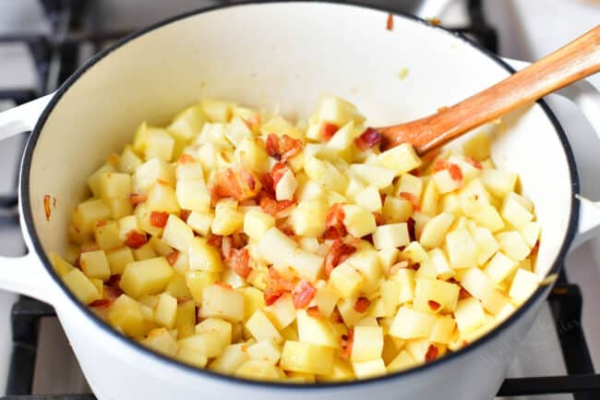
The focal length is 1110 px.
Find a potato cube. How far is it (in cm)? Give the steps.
Pixel: (146, 277)
Edge pixels: (120, 286), (171, 268)
Size in pixels = √((171 − 120)² + (286 − 268)²) = 54 px
True size ≈ 2.4 cm
Distance = focal length × true size / size in pixels = 1110 × 2.4 / 54 = 49.3 cm
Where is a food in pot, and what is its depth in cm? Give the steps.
Pixel: (299, 245)
Edge pixels: (70, 234), (535, 252)
Size in pixels = √((535 − 70)² + (252 − 234)²) = 465 px
True size ≈ 21.1 cm
Distance = focal length × true size / size in pixels = 1110 × 21.1 / 465 = 50.4 cm
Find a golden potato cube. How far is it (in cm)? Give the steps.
Pixel: (306, 357)
Edge pixels: (282, 355), (332, 361)
Size in pixels = √((332 − 282)² + (361 − 355)²) = 50 px
True size ≈ 2.1 cm
Distance = focal length × true size / size in pixels = 1110 × 2.1 / 50 = 46.6 cm
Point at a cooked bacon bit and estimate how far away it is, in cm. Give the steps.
Pixel: (235, 184)
Edge pixels: (213, 185), (259, 184)
Size in pixels = √((259 − 213)² + (185 − 184)²) = 46 px
True size ≈ 2.1 cm
Distance = focal length × true size / size in pixels = 1110 × 2.1 / 46 = 50.7 cm
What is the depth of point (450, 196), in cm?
53.1
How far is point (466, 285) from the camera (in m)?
0.50
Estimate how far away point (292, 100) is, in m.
0.59
